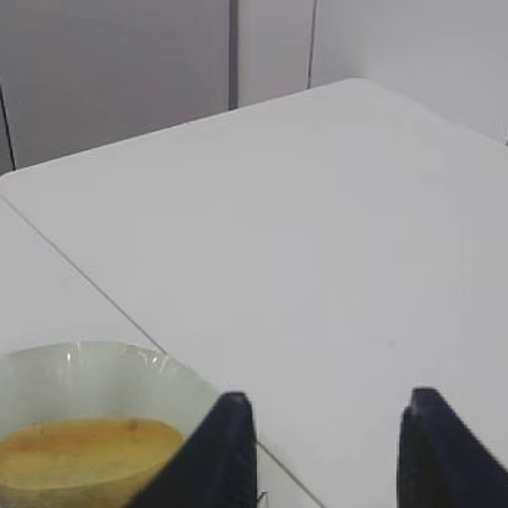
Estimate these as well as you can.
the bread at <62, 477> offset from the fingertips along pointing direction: 9.7 inches
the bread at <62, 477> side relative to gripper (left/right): left
